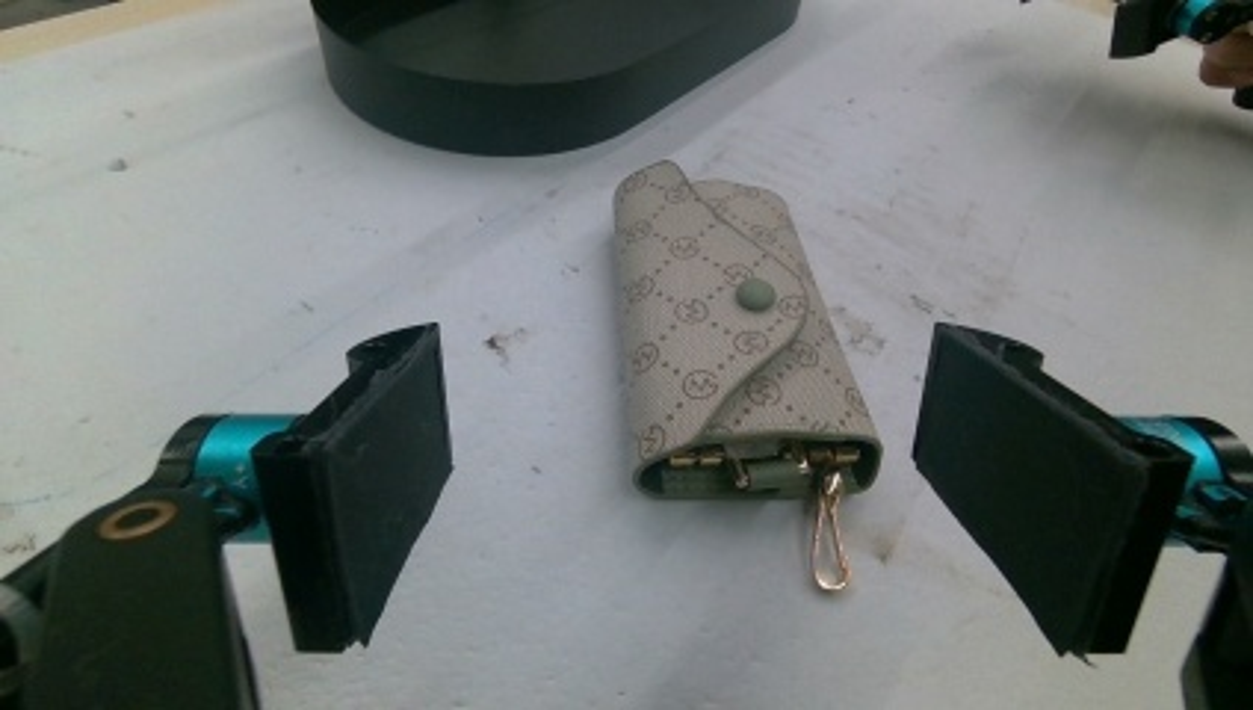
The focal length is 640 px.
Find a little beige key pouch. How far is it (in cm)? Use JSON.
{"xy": [746, 406], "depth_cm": 15.3}
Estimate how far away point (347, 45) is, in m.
0.233
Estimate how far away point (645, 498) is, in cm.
16.3
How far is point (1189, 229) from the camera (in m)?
0.276
